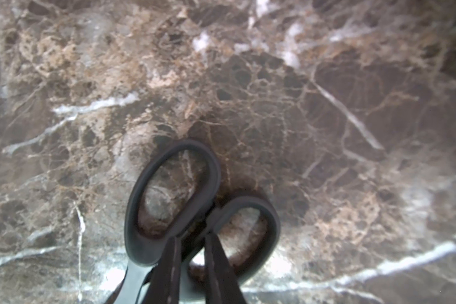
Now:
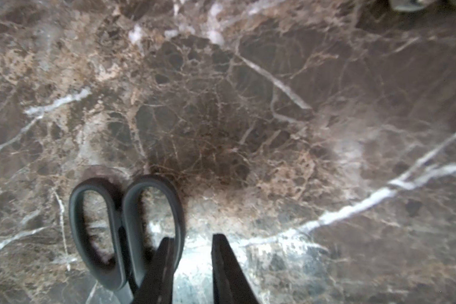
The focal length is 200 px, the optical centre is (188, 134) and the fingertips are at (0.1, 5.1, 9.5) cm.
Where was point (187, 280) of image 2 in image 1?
out of view
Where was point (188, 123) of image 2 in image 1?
[248, 148]
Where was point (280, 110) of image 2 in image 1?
[350, 146]
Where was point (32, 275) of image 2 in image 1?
[31, 302]
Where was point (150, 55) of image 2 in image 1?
[215, 68]
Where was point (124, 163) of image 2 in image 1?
[166, 183]
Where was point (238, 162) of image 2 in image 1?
[298, 197]
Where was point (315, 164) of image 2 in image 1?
[380, 208]
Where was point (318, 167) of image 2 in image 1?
[383, 212]
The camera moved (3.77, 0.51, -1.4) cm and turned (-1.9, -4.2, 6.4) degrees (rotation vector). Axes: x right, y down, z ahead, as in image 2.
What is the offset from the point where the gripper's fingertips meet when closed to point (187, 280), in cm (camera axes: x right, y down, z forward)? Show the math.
In image 1: out of view, so can't triangulate
Estimated depth ≈ 12.4 cm
Right of the camera ≈ -0.1 cm
Down from the camera ≈ 8.5 cm
Offset = (right, down, depth) − fingertips = (-0.1, 8.5, 12.4) − (0.1, 5.1, 9.5) = (-0.2, 3.4, 2.9) cm
Between the fingers? no
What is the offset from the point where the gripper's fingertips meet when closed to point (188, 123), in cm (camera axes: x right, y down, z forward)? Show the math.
In image 1: (248, 148)
Lens distortion: small
Corrected for the turn = (248, 148) rotated by (1.9, 4.2, -6.4) degrees = (265, 134)
Shift in x = 265 − 188 = 77 px
Pixels from centre = 265 − 188 = 77 px
Depth = (focal length × move right − pixels from centre × move ahead) ÷ shift = (200 × 3.77 − 77 × (-1.4)) ÷ 77 = (754 − (-107.8)) ÷ 77 = 861.8 ÷ 77 = 11.2 cm
Right of the camera = (x − centre x) × depth ÷ focal length = (188 − 188) × 11.2 ÷ 200 = 0.0 cm
Down from the camera = (y − centre y) × depth ÷ focal length = (123 − 134) × 11.2 ÷ 200 = -0.6 cm
Offset = (right, down, depth) − fingertips = (0.0, -0.6, 11.2) − (0.1, 5.1, 9.5) = (-0.1, -5.7, 1.7) cm
Between the fingers? no
